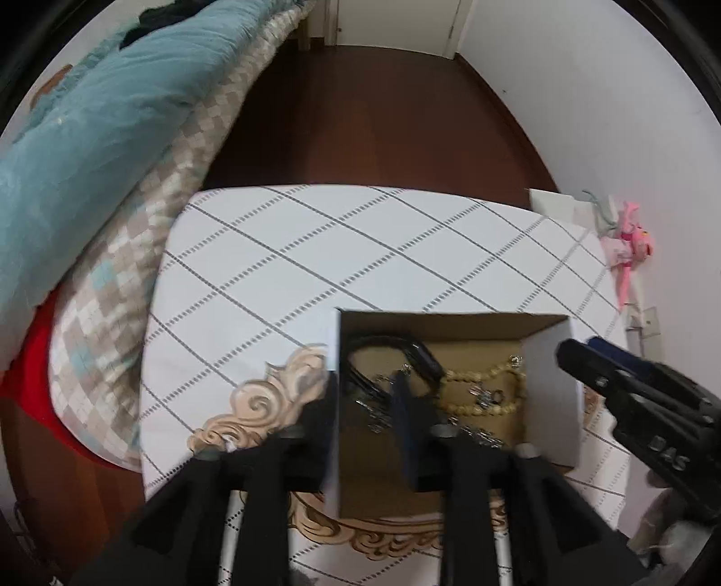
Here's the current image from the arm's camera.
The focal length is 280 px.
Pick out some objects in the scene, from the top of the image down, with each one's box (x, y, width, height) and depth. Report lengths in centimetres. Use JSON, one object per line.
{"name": "checkered mattress", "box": [140, 185, 489, 401], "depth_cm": 22.5}
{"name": "open cardboard box", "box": [324, 310, 259, 209], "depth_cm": 18.2}
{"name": "silver chain jewelry", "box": [355, 398, 37, 36], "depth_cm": 19.8}
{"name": "silver chain jewelry", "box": [447, 417, 59, 32], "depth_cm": 19.7}

